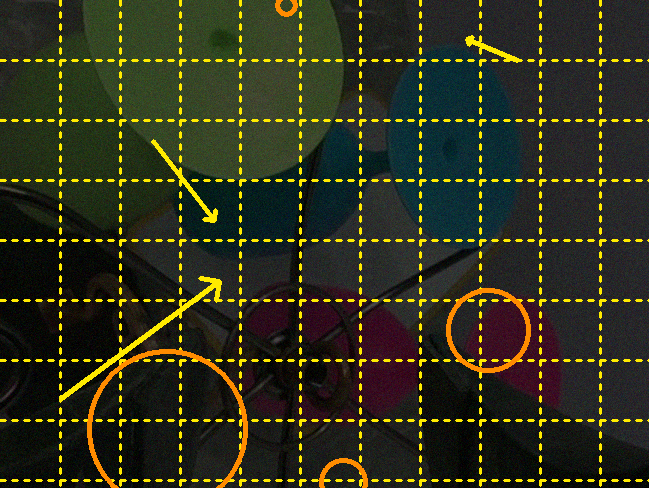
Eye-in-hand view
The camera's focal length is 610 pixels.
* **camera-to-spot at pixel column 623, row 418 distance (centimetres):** 58.5
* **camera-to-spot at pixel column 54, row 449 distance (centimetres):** 8.2
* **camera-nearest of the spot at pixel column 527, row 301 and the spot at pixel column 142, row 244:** spot at pixel column 527, row 301
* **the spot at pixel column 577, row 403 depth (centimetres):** 62.4
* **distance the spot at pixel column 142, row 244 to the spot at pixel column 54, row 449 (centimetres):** 40.1
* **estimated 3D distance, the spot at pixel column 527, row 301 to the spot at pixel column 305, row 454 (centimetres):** 40.7
